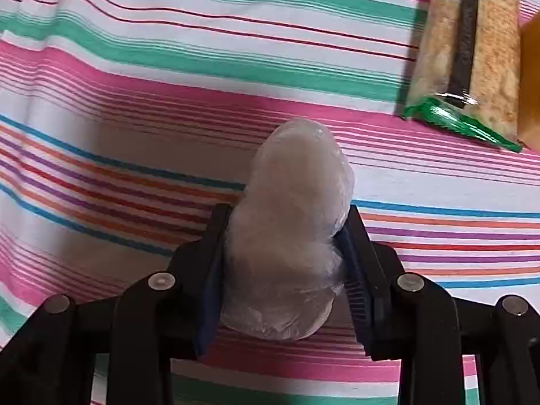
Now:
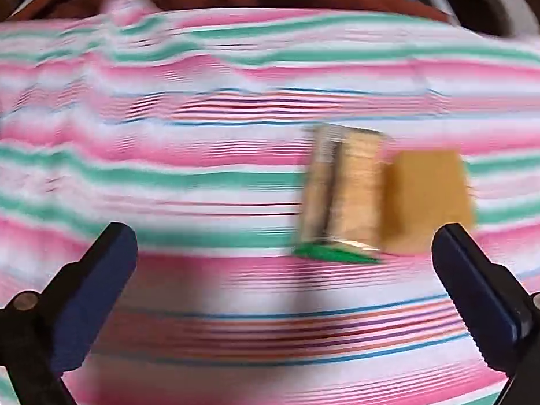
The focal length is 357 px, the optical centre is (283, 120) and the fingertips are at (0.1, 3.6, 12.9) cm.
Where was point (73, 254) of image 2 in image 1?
[82, 83]
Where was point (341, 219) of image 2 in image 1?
[476, 75]
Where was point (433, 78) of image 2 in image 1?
out of view
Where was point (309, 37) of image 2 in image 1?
out of view
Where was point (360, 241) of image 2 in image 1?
[498, 113]
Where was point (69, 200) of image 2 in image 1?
[83, 10]
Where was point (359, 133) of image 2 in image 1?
out of view
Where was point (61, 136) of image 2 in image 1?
out of view
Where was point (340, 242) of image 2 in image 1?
[474, 106]
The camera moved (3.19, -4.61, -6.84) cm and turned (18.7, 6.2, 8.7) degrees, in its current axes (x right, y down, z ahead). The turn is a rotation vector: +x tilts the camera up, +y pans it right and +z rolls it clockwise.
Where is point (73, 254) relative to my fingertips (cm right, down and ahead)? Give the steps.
Same point in image 1: (82, 83)
Lens distortion: too large to triangulate
Depth ≈ 19.4 cm
Right of the camera ≈ -14.0 cm
Down from the camera ≈ 8.9 cm
Offset = (right, down, depth) - fingertips = (-14.0, 8.9, 19.4) - (0.1, 3.6, 12.9) = (-14.1, 5.3, 6.5) cm
Between the fingers? no
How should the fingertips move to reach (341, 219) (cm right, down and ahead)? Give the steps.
Same point in image 1: (476, 75)
Lens distortion: too large to triangulate
Depth ≈ 21.4 cm
Right of the camera ≈ 3.6 cm
Down from the camera ≈ 6.2 cm
Offset = (right, down, depth) - fingertips = (3.6, 6.2, 21.4) - (0.1, 3.6, 12.9) = (3.5, 2.6, 8.5) cm
Between the fingers? no
